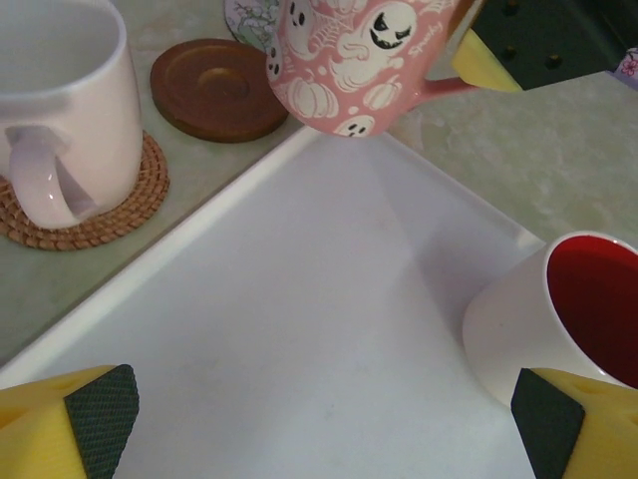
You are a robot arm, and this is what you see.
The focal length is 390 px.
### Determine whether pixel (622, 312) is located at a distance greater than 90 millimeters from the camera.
Yes.

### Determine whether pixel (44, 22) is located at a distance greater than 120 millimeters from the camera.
Yes.

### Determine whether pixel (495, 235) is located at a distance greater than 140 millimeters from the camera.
Yes.

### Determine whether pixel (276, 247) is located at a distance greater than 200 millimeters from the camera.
Yes.

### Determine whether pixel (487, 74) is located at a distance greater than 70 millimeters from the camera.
Yes.

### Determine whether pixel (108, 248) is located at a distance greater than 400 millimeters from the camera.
No.

